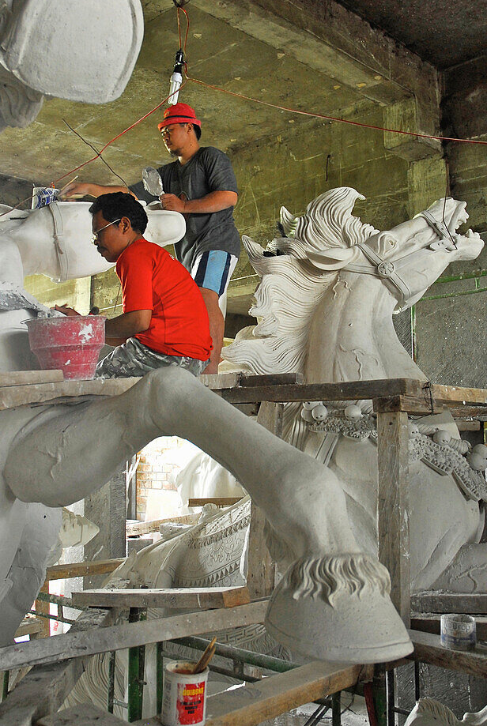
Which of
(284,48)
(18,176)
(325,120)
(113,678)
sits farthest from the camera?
(18,176)

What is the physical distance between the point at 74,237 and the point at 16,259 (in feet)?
0.68

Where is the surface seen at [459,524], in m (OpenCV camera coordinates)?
(0.90, 0.67, 2.95)

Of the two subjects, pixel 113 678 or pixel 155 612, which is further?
pixel 155 612

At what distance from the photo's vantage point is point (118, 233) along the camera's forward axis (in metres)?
2.28

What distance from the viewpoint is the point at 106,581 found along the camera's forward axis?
439 centimetres

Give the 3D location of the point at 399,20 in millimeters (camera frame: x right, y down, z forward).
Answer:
(1242, -2728, 5466)

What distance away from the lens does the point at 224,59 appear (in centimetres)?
562

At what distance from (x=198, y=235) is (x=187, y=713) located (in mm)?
2796

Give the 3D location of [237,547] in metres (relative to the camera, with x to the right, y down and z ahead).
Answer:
(-0.03, 0.91, 3.50)

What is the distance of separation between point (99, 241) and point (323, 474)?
1.23 metres

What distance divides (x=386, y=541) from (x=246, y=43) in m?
4.38

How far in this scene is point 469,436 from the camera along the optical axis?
554cm

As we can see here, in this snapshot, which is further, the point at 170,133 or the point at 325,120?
the point at 325,120

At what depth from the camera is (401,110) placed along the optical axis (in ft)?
19.2

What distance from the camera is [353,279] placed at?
345cm

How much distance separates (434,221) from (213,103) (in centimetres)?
362

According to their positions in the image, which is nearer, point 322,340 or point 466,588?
point 466,588

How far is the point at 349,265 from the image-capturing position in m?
3.44

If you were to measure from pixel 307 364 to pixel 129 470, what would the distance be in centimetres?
520

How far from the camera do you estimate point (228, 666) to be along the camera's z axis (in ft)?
13.7

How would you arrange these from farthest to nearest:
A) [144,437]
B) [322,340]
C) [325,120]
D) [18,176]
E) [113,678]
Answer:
[18,176], [325,120], [322,340], [113,678], [144,437]

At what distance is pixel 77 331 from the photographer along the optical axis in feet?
5.32
